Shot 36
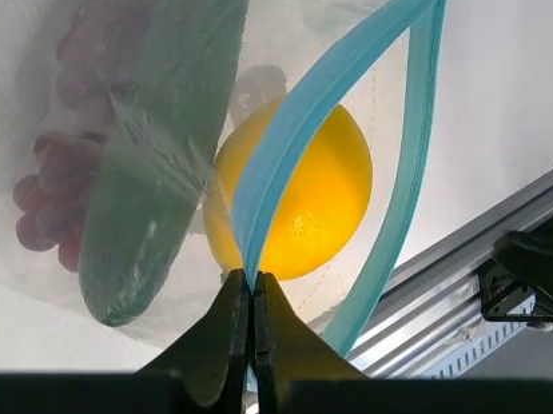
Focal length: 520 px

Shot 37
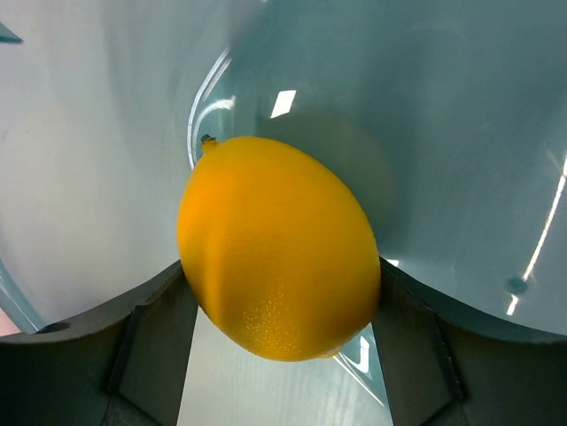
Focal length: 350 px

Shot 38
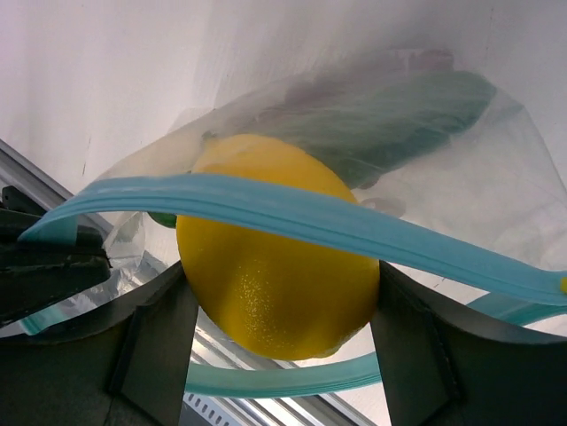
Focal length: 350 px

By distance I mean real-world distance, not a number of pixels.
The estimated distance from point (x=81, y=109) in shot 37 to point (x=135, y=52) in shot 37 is 5 cm.
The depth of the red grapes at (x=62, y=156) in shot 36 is 28 cm.
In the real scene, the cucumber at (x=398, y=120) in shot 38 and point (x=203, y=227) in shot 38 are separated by 17 cm, point to point.
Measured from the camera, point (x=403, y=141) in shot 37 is 13 cm away.
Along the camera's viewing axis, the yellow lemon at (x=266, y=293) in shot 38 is 11 cm out.
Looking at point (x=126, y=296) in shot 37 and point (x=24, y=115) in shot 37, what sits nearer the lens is point (x=126, y=296) in shot 37.
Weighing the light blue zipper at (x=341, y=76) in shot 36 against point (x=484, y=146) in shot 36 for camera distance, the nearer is the light blue zipper at (x=341, y=76) in shot 36.
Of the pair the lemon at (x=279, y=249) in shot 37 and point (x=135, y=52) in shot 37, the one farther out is point (x=135, y=52) in shot 37.
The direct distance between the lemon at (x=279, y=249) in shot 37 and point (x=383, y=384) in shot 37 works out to 13 cm.
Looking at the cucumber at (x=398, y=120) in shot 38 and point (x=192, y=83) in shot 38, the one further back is point (x=192, y=83) in shot 38.
